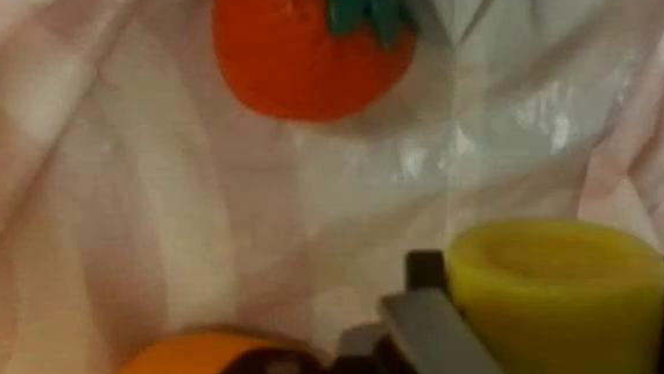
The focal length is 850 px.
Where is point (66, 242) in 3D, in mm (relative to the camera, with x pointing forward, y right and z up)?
(232, -70, -15)

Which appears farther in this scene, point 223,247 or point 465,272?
point 223,247

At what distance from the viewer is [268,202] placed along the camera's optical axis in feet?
0.740

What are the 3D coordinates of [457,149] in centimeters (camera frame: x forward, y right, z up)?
(21.3, 3.2, 0.9)

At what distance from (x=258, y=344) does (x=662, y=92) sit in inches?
4.72

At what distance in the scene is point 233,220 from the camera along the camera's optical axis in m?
0.229

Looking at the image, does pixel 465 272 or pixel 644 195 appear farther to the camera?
pixel 644 195

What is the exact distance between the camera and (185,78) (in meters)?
0.215

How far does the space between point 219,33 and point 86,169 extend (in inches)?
2.38

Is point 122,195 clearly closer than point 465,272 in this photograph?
No

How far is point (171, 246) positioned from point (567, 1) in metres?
0.120

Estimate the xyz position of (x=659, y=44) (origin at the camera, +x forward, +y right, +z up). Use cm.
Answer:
(20.5, 8.0, 3.5)

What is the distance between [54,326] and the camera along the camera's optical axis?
240 mm

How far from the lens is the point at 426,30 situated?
20.2cm

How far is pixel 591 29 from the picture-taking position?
0.202 metres

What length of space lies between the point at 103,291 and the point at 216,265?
3.2 cm

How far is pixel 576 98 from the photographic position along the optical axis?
0.686 feet

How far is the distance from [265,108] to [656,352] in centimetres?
9.9

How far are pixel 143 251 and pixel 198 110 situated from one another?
0.043 metres

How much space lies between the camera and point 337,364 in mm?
128

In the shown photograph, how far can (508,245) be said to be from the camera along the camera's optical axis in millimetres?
154
